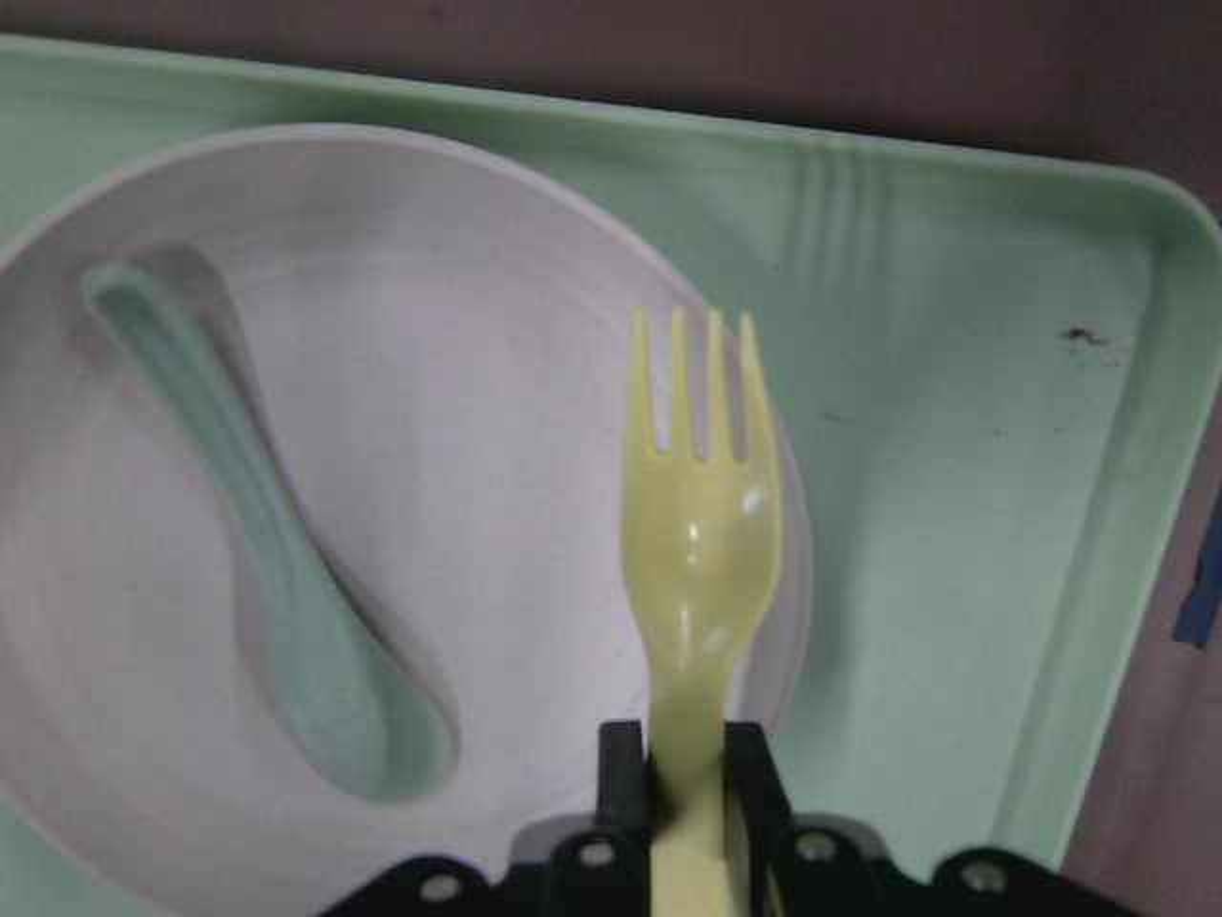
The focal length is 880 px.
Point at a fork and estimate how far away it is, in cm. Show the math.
Pixel: (701, 545)
Endpoints: (634, 614), (764, 614)
Size in the image = 764 − 634 = 130 px
True size ≈ 2.2 cm
Depth = focal length × true size / size in the image = 880 × 2.2 / 130 = 14.9 cm
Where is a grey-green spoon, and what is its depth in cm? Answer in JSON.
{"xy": [363, 721], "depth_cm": 22.8}
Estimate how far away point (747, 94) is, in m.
0.193
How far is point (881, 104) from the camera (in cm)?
19.5
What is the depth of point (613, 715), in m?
0.232
